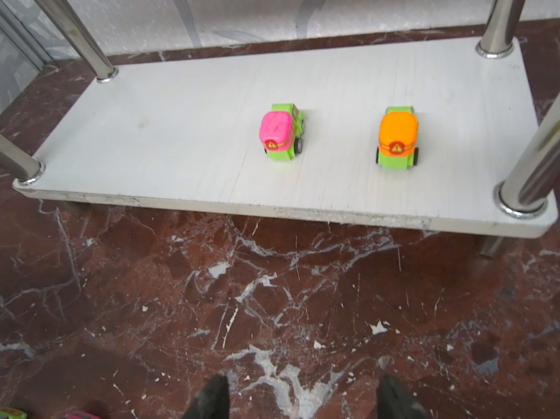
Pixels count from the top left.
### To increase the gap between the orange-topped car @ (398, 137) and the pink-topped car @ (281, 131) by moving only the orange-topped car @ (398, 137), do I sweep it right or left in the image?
right

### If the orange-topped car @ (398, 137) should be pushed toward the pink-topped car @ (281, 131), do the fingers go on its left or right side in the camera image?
right

